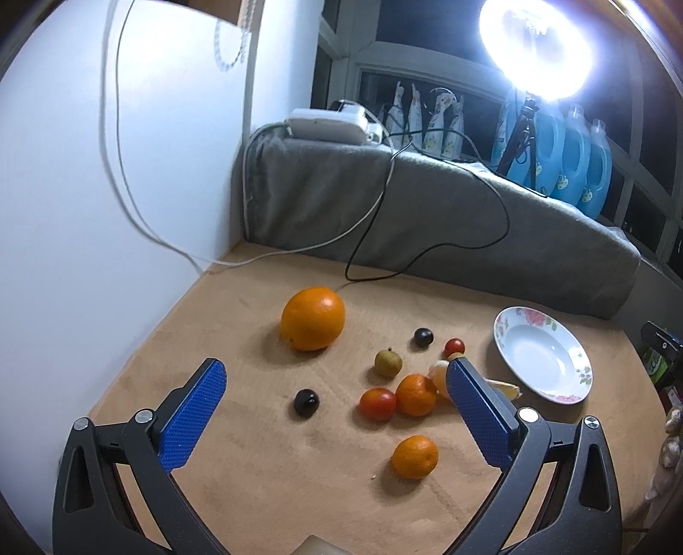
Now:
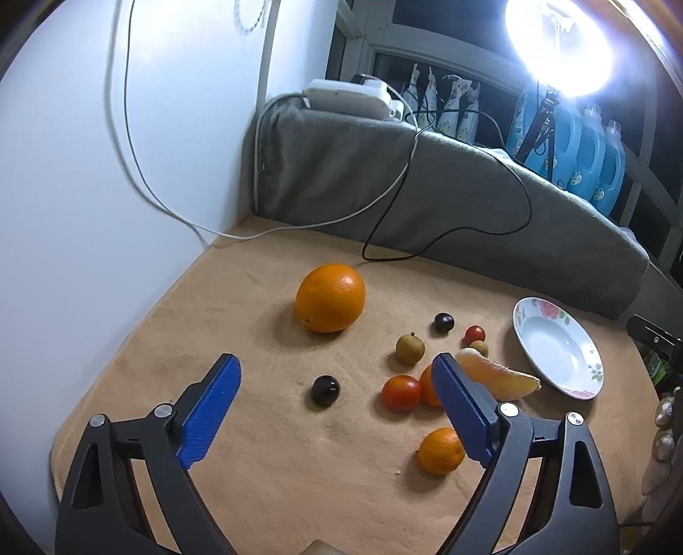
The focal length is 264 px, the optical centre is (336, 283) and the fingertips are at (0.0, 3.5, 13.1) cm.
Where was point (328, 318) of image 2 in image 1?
[309, 337]
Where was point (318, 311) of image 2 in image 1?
[300, 331]
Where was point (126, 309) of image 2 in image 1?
[129, 332]
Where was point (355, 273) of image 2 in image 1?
[335, 294]
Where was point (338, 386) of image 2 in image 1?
[317, 398]
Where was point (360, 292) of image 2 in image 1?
[338, 313]
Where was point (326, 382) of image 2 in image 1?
[306, 395]
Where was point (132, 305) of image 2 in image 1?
[134, 328]
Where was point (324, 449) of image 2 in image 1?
[306, 456]
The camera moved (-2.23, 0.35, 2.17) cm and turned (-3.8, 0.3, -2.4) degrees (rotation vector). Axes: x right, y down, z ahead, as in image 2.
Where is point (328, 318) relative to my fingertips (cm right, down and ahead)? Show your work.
Same point in image 1: (309, 337)
Lens distortion: small
With the camera's turn undone = (309, 337) rotated by (3.8, -0.3, 2.4) degrees = (306, 318)
Disparity in x = 306 - 328 = -22 px
Pixels from centre = 306 - 336 = -30 px
Depth = (focal length * move right - pixels from centre * move ahead) / disparity = (264 * (-2.23) - (-30) * 2.17) / (-22) = (-588.72 - (-65.1)) / (-22) = -523.62 / (-22) = 23.8 cm
Right of the camera = (x - centre x) * depth / focal length = (328 - 336) * 23.8 / 264 = -0.7 cm
Down from the camera = (y - centre y) * depth / focal length = (318 - 283) * 23.8 / 264 = 3.2 cm
Offset = (right, down, depth) - fingertips = (-0.7, 3.2, 23.8) - (0.0, 3.5, 13.1) = (-0.7, -0.3, 10.7) cm
Would closing now pinch that exact spot? no
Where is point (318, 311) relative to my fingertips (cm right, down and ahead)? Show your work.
Same point in image 1: (300, 331)
Lens distortion: small
With the camera's turn undone = (300, 331) rotated by (3.8, -0.3, 2.4) degrees = (297, 312)
Disparity in x = 297 - 318 = -21 px
Pixels from centre = 297 - 336 = -39 px
Depth = (focal length * move right - pixels from centre * move ahead) / disparity = (264 * (-2.23) - (-39) * 2.17) / (-21) = (-588.72 - (-84.63)) / (-21) = -504.09 / (-21) = 24.0 cm
Right of the camera = (x - centre x) * depth / focal length = (318 - 336) * 24.0 / 264 = -1.6 cm
Down from the camera = (y - centre y) * depth / focal length = (311 - 283) * 24.0 / 264 = 2.5 cm
Offset = (right, down, depth) - fingertips = (-1.6, 2.5, 24.0) - (0.0, 3.5, 13.1) = (-1.6, -1.0, 10.9) cm
Would closing now pinch that exact spot? no
